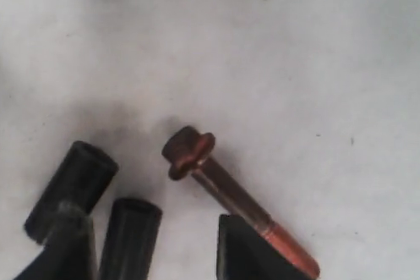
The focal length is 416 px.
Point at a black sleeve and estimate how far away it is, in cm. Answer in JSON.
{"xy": [127, 251], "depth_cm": 13.9}
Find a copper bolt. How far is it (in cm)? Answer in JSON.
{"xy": [235, 200], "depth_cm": 14.4}
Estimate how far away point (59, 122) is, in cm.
14.6
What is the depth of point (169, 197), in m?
0.152
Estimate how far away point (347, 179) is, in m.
0.156
